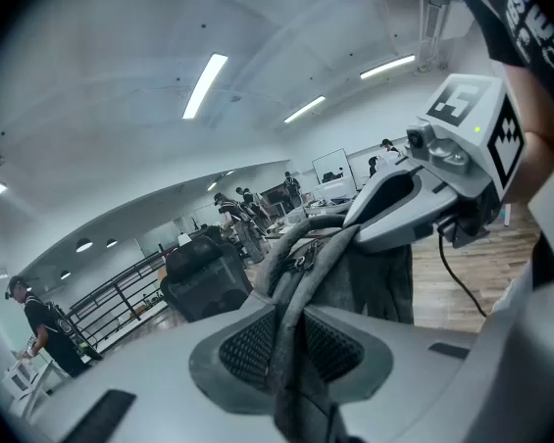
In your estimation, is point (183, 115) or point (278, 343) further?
point (183, 115)

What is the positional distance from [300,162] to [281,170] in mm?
886

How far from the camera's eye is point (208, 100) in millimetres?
2647

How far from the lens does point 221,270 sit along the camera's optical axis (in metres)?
0.892

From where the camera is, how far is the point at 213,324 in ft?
0.208

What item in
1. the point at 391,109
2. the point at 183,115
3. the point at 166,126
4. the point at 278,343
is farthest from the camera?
the point at 391,109

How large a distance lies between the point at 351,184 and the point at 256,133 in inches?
163.00

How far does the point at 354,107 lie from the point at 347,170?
209.5cm

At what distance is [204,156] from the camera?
3.400 meters

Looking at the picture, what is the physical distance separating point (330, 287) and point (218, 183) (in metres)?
5.932

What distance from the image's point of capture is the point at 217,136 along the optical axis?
3.620 m

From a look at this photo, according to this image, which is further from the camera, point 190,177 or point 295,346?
point 190,177

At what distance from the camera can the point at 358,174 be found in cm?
451.5

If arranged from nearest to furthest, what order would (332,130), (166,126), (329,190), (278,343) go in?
(278,343), (329,190), (166,126), (332,130)

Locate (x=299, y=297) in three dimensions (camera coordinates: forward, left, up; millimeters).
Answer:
(97, -16, -54)

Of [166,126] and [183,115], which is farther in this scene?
[166,126]

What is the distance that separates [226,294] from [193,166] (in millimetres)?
3407

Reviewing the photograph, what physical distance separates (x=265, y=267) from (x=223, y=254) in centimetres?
90.2

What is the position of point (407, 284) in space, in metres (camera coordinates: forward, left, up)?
(0.118, -0.140, -0.067)

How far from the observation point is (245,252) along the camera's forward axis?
3396 mm

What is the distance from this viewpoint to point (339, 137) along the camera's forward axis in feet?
14.479

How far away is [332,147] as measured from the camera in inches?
184.71

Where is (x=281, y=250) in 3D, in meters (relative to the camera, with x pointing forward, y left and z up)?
(0.116, -0.004, -0.023)
